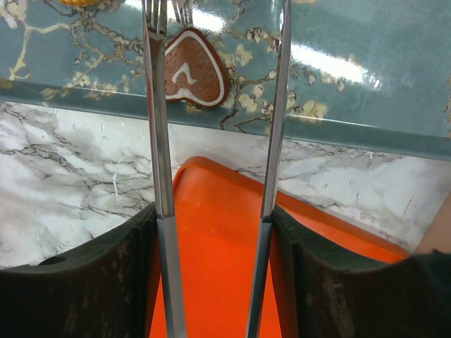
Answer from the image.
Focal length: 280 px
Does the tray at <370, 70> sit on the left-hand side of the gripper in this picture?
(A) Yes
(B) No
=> B
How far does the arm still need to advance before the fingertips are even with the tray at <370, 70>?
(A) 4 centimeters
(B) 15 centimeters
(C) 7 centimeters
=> C
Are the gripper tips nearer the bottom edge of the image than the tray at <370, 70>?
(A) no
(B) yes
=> B
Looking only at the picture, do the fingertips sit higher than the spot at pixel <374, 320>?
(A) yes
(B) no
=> A
